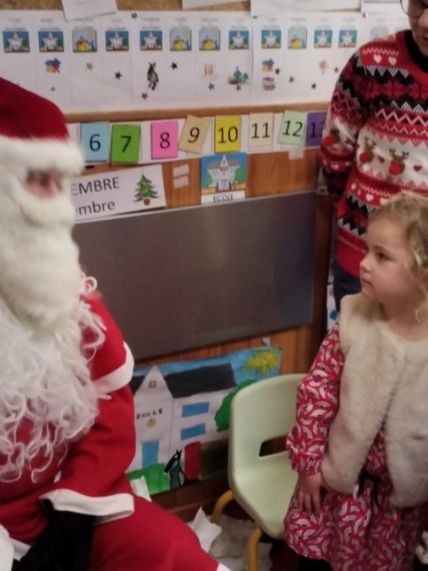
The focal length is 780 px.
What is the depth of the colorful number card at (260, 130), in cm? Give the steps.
Edge pixels: (260, 113), (259, 153)
Actual size: about 9.4 cm
Size in the image = sqrt((260 - 259)^2 + (153 - 113)^2) = 40 px
Distance from the camera = focal length * actual size / size in the image = 780 * 9.4 / 40 = 183.3 cm
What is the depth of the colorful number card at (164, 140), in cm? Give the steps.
Edge pixels: (164, 120), (164, 160)
Actual size: about 8.8 cm
Size in the image = 160 - 120 = 40 px
Distance from the camera = focal length * actual size / size in the image = 780 * 8.8 / 40 = 171.6 cm
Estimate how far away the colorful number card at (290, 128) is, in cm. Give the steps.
Edge pixels: (292, 110), (292, 146)
Actual size: about 8.7 cm
Size in the image = 146 - 110 = 36 px
Distance from the camera = focal length * actual size / size in the image = 780 * 8.7 / 36 = 188.5 cm
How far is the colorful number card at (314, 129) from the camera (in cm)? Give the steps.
Edge pixels: (317, 111), (314, 147)
Actual size: about 8.8 cm
Size in the image = sqrt((317 - 314)^2 + (147 - 111)^2) = 36 px
Distance from the camera = focal length * actual size / size in the image = 780 * 8.8 / 36 = 190.7 cm
